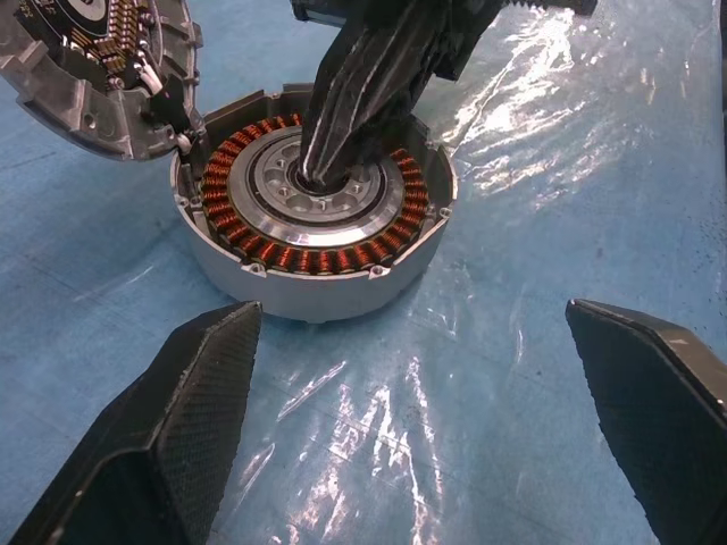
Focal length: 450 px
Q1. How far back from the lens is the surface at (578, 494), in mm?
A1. 128 mm

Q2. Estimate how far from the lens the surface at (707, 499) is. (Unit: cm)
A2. 6.1 cm

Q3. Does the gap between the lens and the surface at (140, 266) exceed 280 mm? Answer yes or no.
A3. no

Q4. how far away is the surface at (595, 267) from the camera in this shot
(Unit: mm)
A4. 180 mm

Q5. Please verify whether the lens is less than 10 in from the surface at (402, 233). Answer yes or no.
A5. yes

